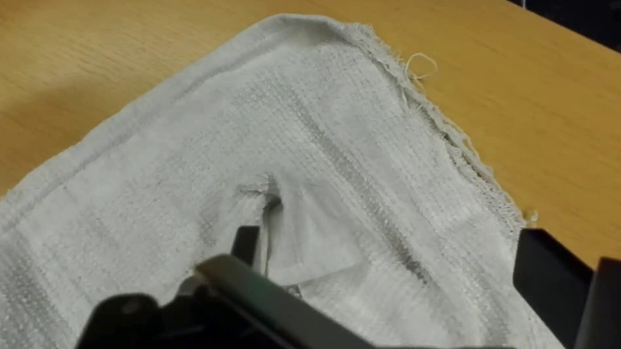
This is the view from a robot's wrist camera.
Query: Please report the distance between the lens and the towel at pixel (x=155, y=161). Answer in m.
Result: around 0.315 m
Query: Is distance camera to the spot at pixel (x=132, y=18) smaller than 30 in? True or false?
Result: true
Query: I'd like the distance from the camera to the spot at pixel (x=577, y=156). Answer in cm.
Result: around 35.2 cm
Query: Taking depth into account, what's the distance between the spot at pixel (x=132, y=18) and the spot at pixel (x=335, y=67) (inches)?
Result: around 6.0 in
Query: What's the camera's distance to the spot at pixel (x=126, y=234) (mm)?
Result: around 300 mm
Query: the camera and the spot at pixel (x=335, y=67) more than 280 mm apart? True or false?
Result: true
